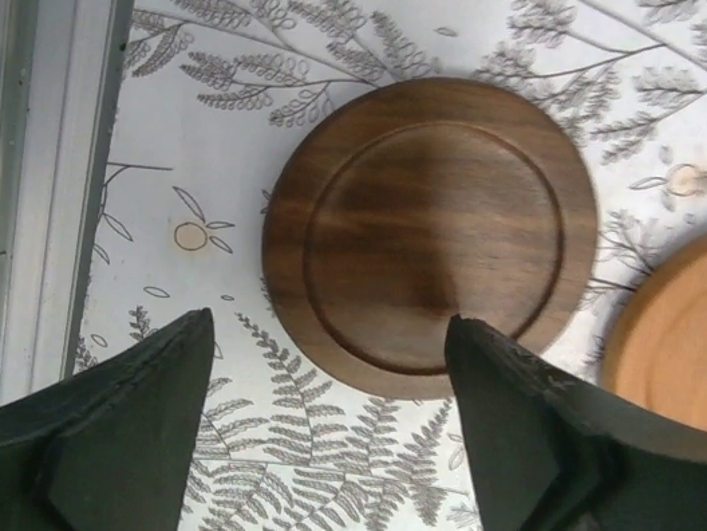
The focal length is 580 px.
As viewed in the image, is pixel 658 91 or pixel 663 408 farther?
pixel 663 408

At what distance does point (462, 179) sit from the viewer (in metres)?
0.147

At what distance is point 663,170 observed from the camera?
0.157 meters

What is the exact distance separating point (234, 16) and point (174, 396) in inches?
3.45

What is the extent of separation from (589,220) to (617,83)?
1.39 inches

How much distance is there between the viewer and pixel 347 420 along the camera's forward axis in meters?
0.177

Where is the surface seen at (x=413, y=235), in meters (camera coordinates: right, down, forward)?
(0.015, -0.008, 0.151)

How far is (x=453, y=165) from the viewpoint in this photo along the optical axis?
0.146 m

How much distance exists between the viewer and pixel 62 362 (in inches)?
7.07

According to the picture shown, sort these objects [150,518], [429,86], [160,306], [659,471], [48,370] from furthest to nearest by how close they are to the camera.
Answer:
1. [48,370]
2. [160,306]
3. [429,86]
4. [150,518]
5. [659,471]

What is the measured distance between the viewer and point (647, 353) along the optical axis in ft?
0.554

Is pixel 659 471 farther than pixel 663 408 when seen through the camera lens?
No

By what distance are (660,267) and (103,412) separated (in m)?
0.151

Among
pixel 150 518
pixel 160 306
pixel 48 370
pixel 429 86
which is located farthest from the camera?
pixel 48 370

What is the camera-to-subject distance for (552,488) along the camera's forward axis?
0.267 feet

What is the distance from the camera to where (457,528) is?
0.196 m

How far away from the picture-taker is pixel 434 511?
193 mm

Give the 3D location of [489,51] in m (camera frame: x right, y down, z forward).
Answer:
(0.034, -0.053, 0.142)

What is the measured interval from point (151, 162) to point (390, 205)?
2.43 inches

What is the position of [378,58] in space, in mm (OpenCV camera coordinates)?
(6, -51, 140)

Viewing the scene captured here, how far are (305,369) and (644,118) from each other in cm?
11.5

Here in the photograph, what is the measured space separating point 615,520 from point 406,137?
10.0cm
